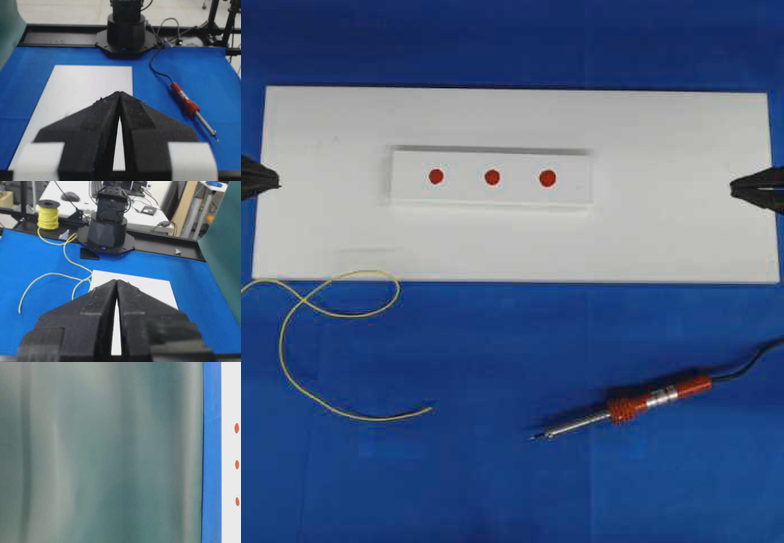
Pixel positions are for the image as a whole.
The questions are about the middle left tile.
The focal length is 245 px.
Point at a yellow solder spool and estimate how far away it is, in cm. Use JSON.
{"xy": [48, 213], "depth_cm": 79.9}
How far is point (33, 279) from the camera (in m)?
0.59
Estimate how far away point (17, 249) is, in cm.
69.6
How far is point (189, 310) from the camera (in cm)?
59.6
